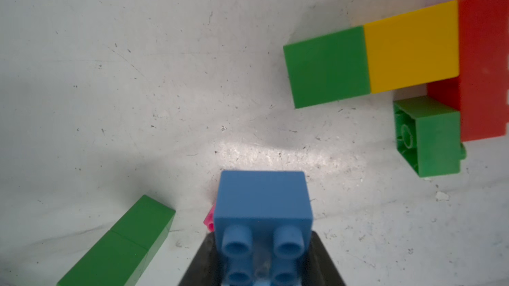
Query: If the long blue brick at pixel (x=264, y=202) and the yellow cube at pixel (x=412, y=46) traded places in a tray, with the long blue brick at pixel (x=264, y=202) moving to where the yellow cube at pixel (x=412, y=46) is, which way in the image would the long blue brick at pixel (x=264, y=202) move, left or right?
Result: right
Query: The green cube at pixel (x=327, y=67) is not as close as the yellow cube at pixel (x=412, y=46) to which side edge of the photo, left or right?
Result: right
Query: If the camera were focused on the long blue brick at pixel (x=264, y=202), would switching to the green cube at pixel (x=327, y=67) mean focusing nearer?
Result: no
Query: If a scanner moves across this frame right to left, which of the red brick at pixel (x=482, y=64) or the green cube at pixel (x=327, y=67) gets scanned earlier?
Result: the red brick
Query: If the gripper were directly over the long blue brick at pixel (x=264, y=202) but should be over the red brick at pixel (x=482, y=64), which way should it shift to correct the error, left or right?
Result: right
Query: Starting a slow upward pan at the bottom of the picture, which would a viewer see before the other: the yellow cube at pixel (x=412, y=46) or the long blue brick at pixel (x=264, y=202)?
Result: the long blue brick
